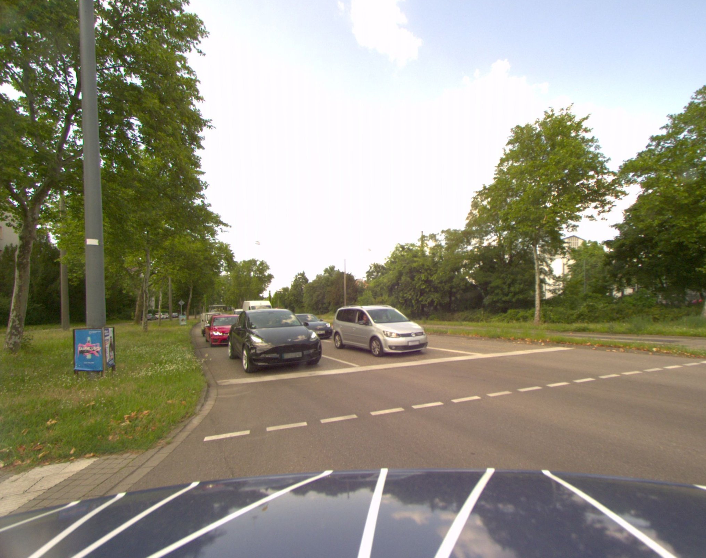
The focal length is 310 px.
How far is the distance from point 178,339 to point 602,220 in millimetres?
26387

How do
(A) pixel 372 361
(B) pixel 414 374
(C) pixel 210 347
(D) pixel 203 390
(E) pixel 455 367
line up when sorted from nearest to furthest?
1. (D) pixel 203 390
2. (B) pixel 414 374
3. (E) pixel 455 367
4. (A) pixel 372 361
5. (C) pixel 210 347

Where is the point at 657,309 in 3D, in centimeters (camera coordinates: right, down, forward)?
(2169, 209, 2010)

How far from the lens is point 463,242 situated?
27.5m

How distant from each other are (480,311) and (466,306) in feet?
11.8

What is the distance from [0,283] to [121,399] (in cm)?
4387

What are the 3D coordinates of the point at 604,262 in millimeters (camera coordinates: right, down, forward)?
(21849, -1508, 25374)

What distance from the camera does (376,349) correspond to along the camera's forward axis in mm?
9505

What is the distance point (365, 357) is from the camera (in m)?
10.5

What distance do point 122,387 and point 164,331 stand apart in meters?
20.4

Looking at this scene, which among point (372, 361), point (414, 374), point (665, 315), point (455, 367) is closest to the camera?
point (414, 374)

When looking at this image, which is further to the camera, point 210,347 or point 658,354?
point 210,347

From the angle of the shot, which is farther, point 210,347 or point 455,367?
point 210,347

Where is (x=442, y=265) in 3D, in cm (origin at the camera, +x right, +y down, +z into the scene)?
(866, -122, 2934)

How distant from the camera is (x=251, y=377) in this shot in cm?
787

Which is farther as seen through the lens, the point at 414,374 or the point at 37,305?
the point at 37,305

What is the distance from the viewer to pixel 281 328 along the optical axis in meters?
9.59

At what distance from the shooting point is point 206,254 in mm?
36840

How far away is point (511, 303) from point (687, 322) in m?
12.0

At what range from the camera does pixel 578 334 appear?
16676 millimetres

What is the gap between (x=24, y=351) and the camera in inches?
462

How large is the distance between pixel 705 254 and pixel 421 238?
910 inches

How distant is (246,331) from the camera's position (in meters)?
9.05
